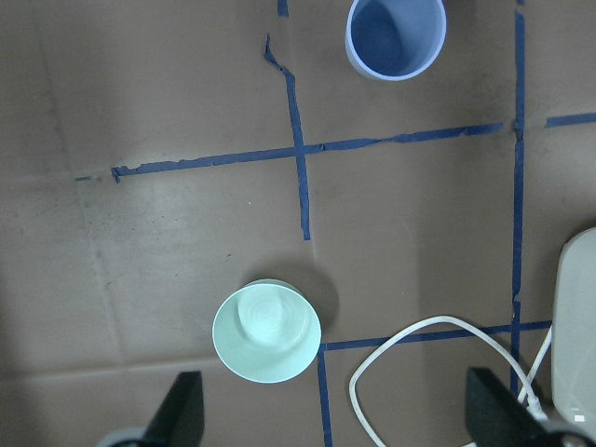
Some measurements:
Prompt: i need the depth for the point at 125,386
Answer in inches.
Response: 21.2 inches

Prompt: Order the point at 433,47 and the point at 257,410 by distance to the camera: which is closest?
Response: the point at 433,47

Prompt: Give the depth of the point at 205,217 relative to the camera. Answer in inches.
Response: 19.0 inches

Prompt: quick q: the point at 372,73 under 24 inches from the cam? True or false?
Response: true

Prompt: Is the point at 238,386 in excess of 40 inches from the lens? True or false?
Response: false

